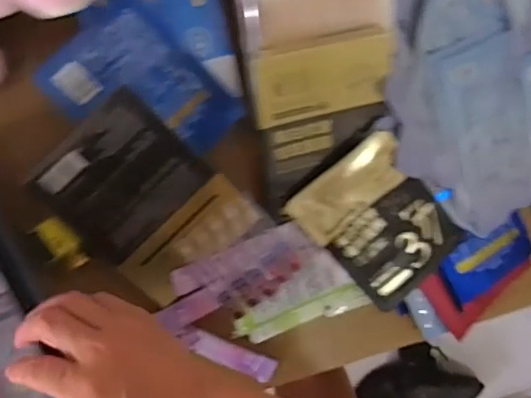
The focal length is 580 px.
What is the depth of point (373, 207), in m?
0.567
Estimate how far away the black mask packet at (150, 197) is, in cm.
52.3
